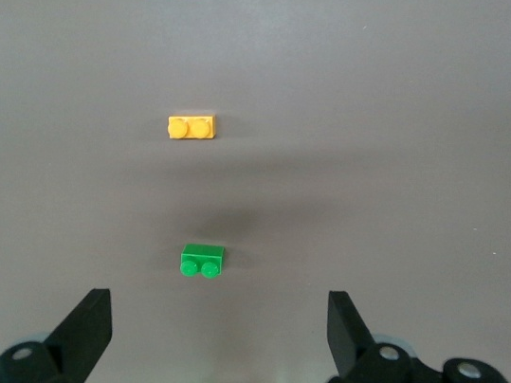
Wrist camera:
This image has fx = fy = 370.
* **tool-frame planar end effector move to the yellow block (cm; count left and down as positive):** (8, -8)
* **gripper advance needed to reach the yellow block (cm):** 36
